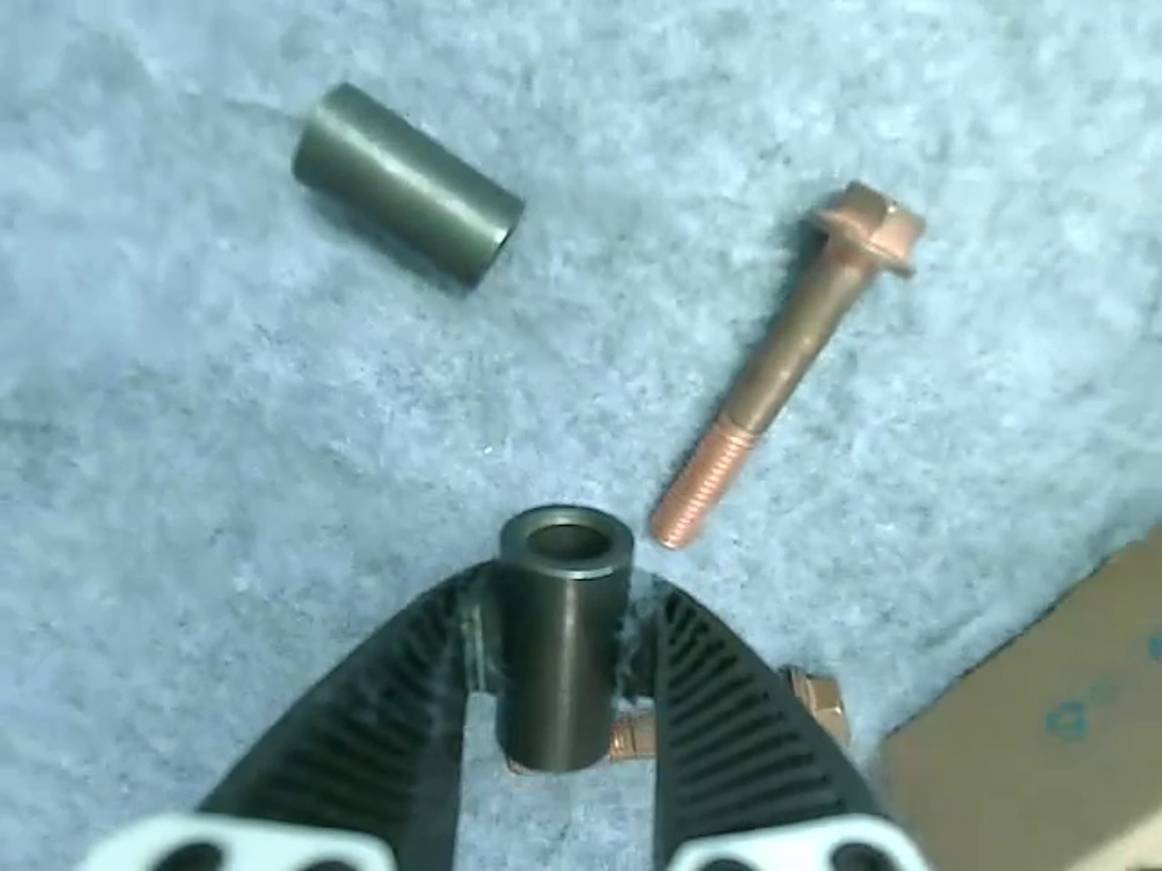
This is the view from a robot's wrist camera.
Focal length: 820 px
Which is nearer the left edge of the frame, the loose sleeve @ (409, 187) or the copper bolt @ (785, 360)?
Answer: the loose sleeve
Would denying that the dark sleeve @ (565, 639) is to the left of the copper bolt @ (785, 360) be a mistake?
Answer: yes
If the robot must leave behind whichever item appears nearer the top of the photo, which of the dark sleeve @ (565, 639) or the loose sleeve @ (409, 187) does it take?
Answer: the dark sleeve
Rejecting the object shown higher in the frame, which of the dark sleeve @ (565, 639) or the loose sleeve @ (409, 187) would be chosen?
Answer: the dark sleeve
